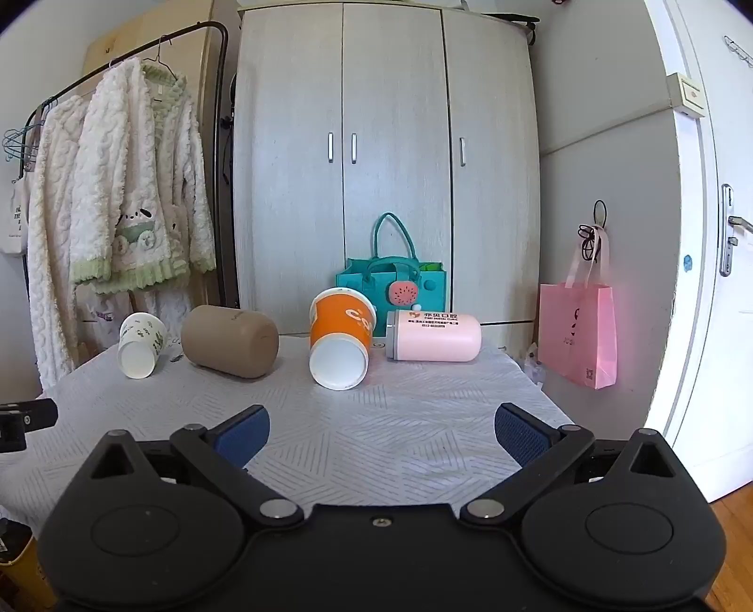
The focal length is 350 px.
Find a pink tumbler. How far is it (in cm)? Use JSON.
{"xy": [417, 336], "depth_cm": 39.6}
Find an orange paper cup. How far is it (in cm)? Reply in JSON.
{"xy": [343, 317], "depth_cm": 37.6}
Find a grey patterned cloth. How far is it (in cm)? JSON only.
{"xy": [409, 436], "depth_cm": 27.0}
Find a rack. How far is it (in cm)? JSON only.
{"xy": [218, 94], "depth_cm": 81.1}
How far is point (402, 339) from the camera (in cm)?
39.7
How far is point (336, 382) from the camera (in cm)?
34.6
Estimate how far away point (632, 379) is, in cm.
67.9
